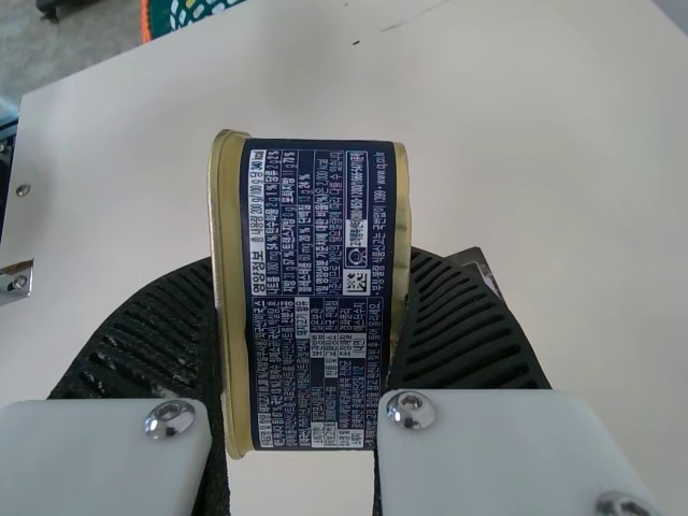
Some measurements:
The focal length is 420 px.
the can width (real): 45 mm
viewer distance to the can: 100 mm
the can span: 78 mm
